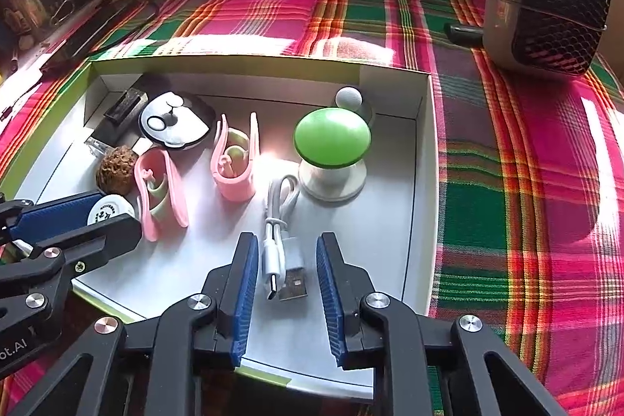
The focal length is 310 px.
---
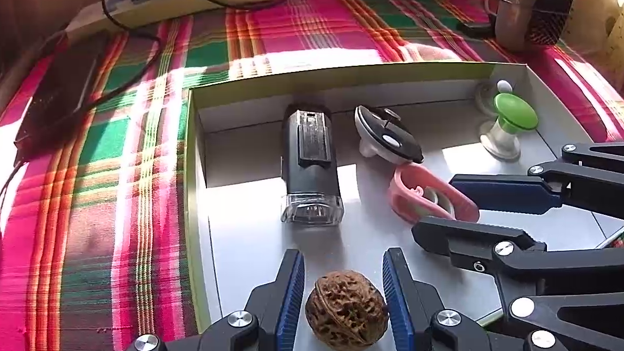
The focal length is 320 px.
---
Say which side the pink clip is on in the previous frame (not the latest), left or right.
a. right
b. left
b
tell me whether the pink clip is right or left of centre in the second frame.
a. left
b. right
b
